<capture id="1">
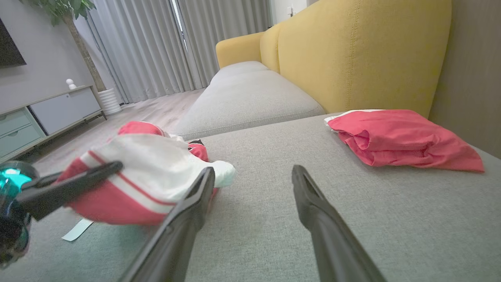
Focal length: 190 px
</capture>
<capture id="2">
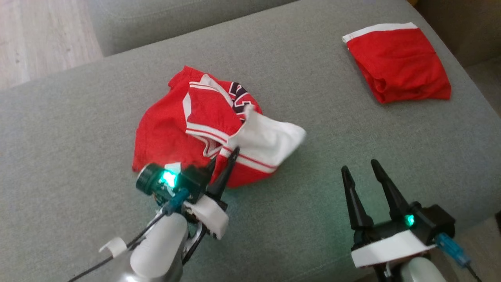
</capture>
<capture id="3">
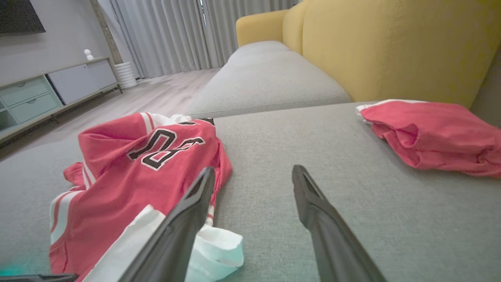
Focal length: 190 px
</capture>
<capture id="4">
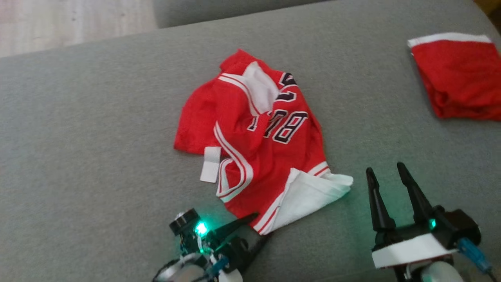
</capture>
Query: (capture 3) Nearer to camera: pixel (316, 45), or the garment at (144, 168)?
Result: garment at (144, 168)
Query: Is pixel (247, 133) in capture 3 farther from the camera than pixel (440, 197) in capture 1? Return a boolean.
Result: True
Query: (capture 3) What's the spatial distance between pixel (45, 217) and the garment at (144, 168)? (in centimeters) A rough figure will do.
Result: 16
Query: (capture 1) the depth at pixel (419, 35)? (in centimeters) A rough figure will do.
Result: 49
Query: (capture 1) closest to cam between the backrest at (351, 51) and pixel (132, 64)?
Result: backrest at (351, 51)
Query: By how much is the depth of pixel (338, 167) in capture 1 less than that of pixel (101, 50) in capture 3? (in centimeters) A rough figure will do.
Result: 249
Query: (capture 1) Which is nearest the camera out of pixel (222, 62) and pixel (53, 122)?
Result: pixel (53, 122)
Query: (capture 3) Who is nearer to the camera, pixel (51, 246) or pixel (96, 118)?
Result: pixel (51, 246)
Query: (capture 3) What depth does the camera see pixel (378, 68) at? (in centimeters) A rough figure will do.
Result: 50
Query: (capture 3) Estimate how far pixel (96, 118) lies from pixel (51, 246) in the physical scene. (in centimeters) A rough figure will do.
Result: 225
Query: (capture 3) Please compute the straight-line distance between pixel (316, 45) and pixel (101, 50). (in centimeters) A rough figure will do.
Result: 324
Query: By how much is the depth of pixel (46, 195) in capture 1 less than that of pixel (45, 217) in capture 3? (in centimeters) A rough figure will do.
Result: 8
